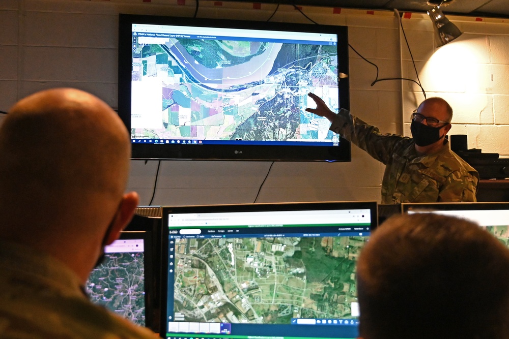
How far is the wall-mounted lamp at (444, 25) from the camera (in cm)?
304.5
